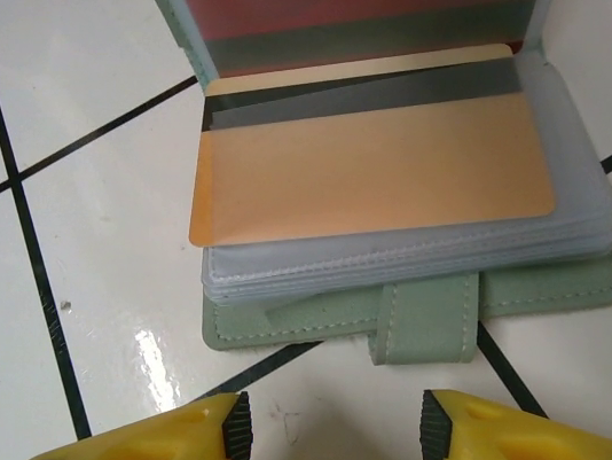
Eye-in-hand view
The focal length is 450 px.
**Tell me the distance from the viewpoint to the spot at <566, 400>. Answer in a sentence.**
Along the camera's viewing axis, the spot at <566, 400> is 97mm out.

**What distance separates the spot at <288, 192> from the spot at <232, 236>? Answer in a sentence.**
Measured in 3D, the distance from the spot at <288, 192> to the spot at <232, 236> is 18mm.

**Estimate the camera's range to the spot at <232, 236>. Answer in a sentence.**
The spot at <232, 236> has a depth from the camera of 111mm.

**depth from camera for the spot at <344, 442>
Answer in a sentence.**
Seen from the camera, the spot at <344, 442> lies at a depth of 103mm.

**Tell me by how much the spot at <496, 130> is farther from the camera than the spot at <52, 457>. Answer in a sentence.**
The depth of the spot at <496, 130> exceeds that of the spot at <52, 457> by 42mm.

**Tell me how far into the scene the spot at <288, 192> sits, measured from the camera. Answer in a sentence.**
The estimated depth of the spot at <288, 192> from the camera is 113mm.

